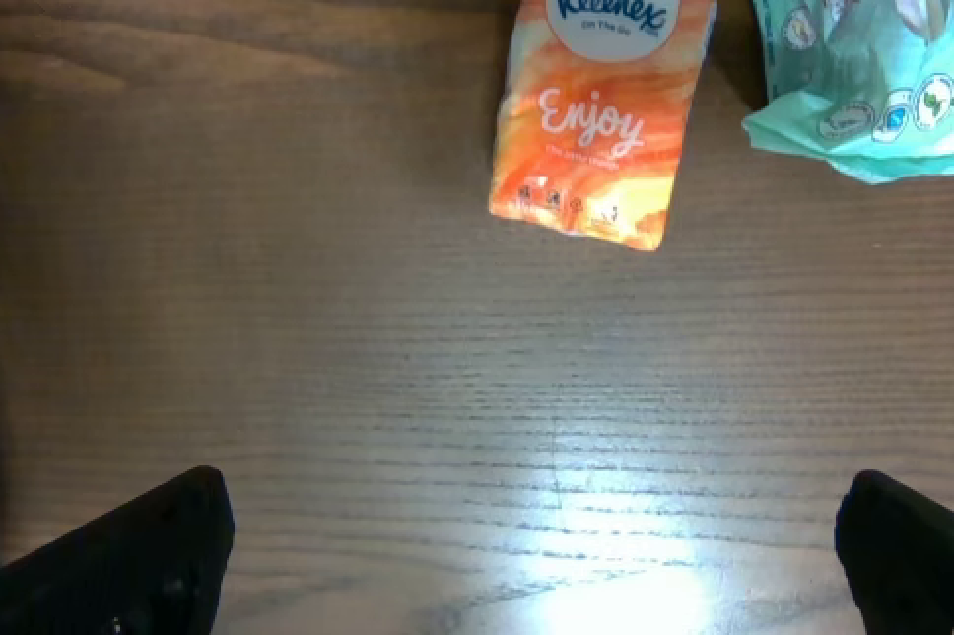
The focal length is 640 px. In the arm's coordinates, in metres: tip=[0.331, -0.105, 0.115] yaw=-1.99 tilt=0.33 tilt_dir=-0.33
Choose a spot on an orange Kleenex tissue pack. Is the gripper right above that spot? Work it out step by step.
Orange Kleenex tissue pack: at (610, 40)
Going straight down, the gripper lands at: (539, 334)
Offset right in the picture ≈ 0.019 m
Offset up in the picture ≈ 0.088 m
Picture right, in the arm's axes = (cos(yaw), sin(yaw)) = (cos(-1.99), sin(-1.99)) = (-0.407, -0.913)
Picture up, in the arm's axes = (-sin(yaw), cos(yaw)) = (0.913, -0.407)
Move = offset right × picture right + offset up × picture up = 0.019 × (-0.407, -0.913) + 0.088 × (0.913, -0.407) = (0.073, -0.053) m
Target = tip + move = (0.331, -0.105) + (0.073, -0.053) = (0.404, -0.158) m
Distance to move = √(0.073² + (-0.053)²) = 0.090 m
Lined up (within 0.02 m)? 0.090 ≥ 0.02, so no
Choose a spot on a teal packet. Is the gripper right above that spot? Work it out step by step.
Teal packet: at (868, 111)
Going straight down, the gripper lands at: (539, 334)
Offset right in the picture ≈ 0.082 m
Offset up in the picture ≈ 0.068 m
Picture right, in the arm's axes = (cos(yaw), sin(yaw)) = (cos(-1.99), sin(-1.99)) = (-0.407, -0.913)
Picture up, in the arm's axes = (-sin(yaw), cos(yaw)) = (0.913, -0.407)
Move = offset right × picture right + offset up × picture up = 0.082 × (-0.407, -0.913) + 0.068 × (0.913, -0.407) = (0.029, -0.103) m
Target = tip + move = (0.331, -0.105) + (0.029, -0.103) = (0.360, -0.208) m
Distance to move = √(0.029² + (-0.103)²) = 0.107 m
Lined up (within 0.02 m)? 0.107 ≥ 0.02, so no
